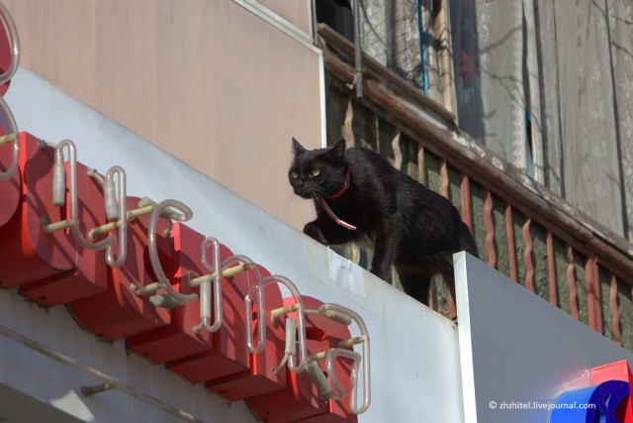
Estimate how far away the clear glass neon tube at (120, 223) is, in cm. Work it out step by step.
Endpoints: (117, 165), (116, 267)
Physical size: about 35.8 cm
Size in the image = sqrt((117 - 116)^2 + (267 - 165)^2) = 102 px
Focal length: about 3070 px
Depth = focal length * physical size / size in the image = 3070 * 35.8 / 102 = 1077.5 cm
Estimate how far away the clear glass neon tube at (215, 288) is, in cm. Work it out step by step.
Endpoints: (216, 238), (208, 331)
Physical size: about 34.2 cm
Size in the image = sqrt((216 - 208)^2 + (331 - 238)^2) = 93 px
Depth = focal length * physical size / size in the image = 3070 * 34.2 / 93 = 1129.0 cm
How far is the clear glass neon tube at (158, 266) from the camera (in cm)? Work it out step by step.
Endpoints: (171, 200), (176, 304)
Physical size: about 37.4 cm
Size in the image = sqrt((176 - 171)^2 + (304 - 200)^2) = 104 px
Depth = focal length * physical size / size in the image = 3070 * 37.4 / 104 = 1104.0 cm
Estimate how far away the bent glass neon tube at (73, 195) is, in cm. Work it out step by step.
Endpoints: (57, 143), (103, 250)
Physical size: about 39.9 cm
Size in the image = sqrt((103 - 57)^2 + (250 - 143)^2) = 116 px
Depth = focal length * physical size / size in the image = 3070 * 39.9 / 116 = 1056.0 cm
